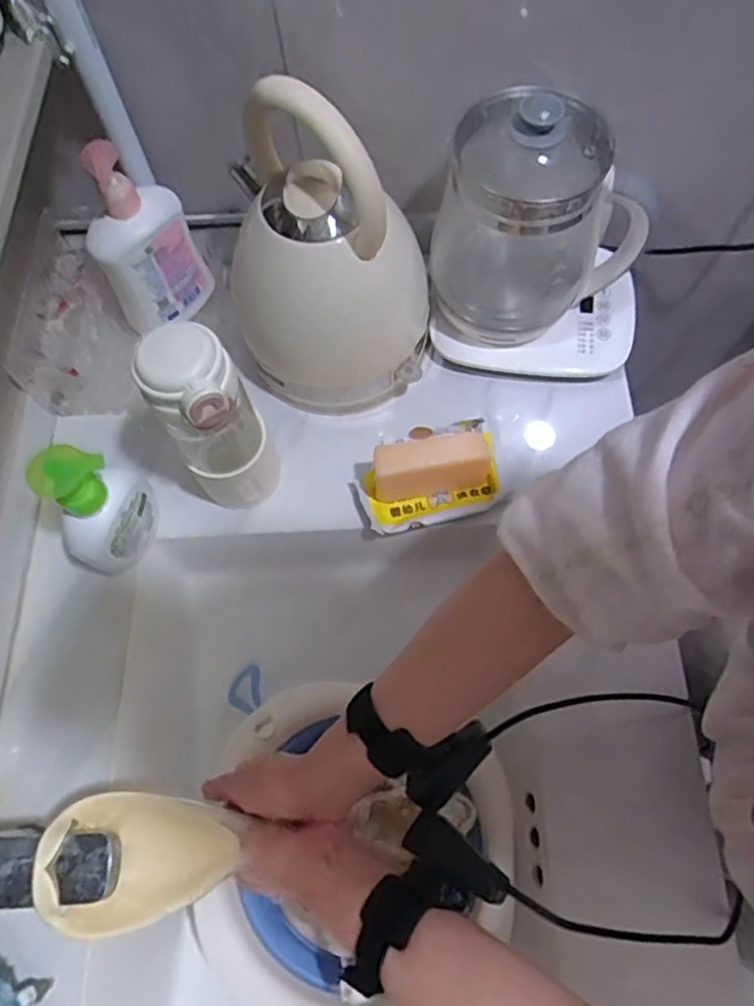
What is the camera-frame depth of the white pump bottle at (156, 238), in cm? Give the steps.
Edge pixels: (94, 139), (173, 321)
True size parallel to the image plane ≈ 18.3 cm
Size in the image = √((173 - 94)² + (321 - 139)²) = 198 px
Focal length ≈ 640 px
Distance from the camera = focal length · true size / size in the image = 640 · 18.3 / 198 = 59.2 cm
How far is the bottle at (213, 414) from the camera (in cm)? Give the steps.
Edge pixels: (156, 328), (263, 501)
True size parallel to the image plane ≈ 16.7 cm
Size in the image = √((263 - 156)² + (501 - 328)²) = 203 px
Distance from the camera = focal length · true size / size in the image = 640 · 16.7 / 203 = 52.7 cm
